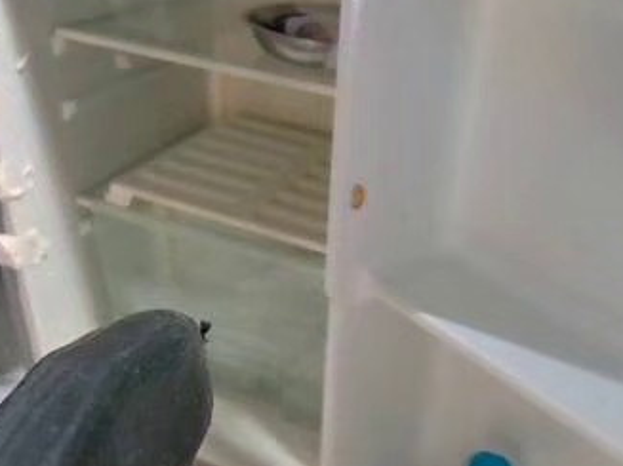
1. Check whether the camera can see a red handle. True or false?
false
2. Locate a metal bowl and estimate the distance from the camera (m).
(298, 31), 0.765 m
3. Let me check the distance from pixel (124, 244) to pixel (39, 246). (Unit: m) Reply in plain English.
Roughly 0.088 m.
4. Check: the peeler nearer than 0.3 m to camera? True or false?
I can't find the peeler in this picture.
